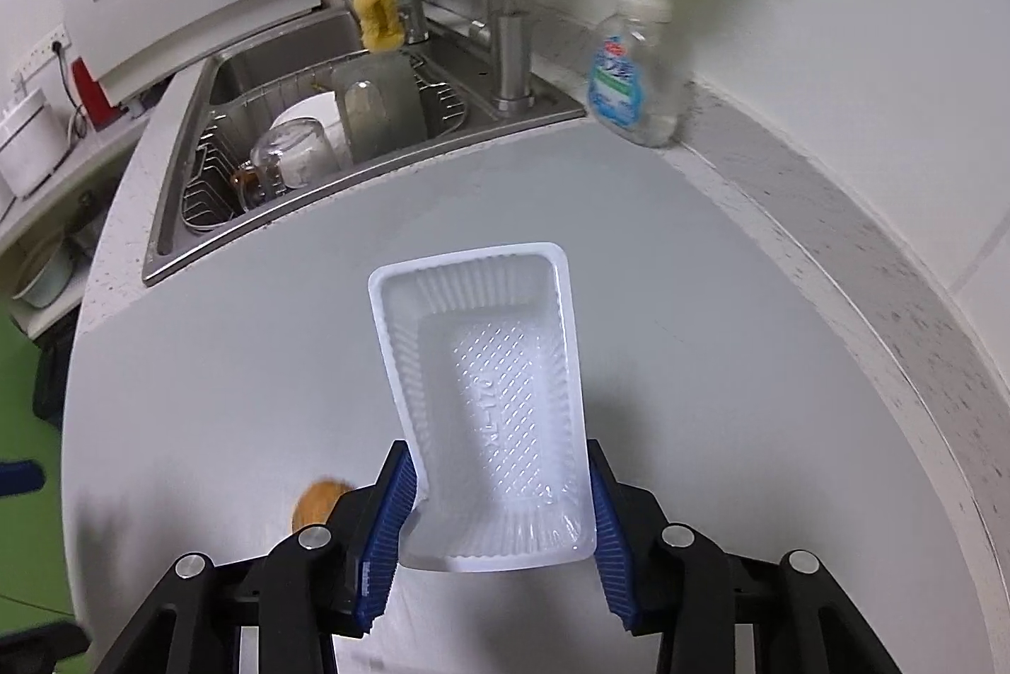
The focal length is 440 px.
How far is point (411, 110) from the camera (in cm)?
34.5
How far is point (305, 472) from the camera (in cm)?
18.2
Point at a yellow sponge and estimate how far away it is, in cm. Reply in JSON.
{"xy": [376, 13], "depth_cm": 36.2}
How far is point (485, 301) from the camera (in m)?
0.123
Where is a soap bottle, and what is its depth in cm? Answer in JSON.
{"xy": [631, 73], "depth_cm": 26.4}
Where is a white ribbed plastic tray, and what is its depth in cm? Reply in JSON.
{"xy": [493, 391], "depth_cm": 13.1}
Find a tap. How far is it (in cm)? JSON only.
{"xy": [511, 9], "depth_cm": 27.6}
